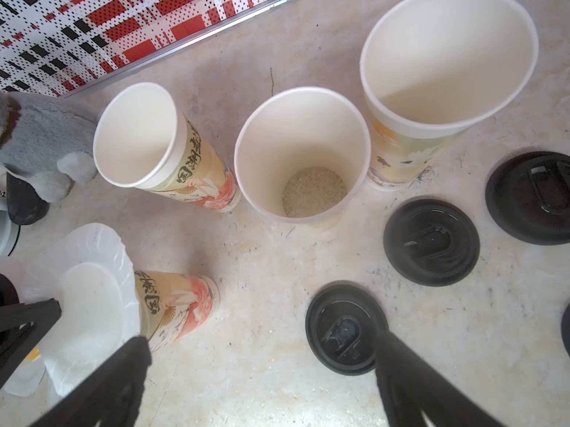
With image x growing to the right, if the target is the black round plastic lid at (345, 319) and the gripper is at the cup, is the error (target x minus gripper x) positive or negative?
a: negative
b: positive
a
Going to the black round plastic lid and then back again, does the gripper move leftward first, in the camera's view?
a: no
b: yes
a
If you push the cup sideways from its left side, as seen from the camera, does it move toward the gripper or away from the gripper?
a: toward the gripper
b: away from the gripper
b
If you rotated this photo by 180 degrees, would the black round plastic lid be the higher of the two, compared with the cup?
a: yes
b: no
a
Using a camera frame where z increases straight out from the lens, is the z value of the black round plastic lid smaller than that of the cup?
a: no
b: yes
a
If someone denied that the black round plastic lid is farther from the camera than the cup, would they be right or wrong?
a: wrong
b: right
a
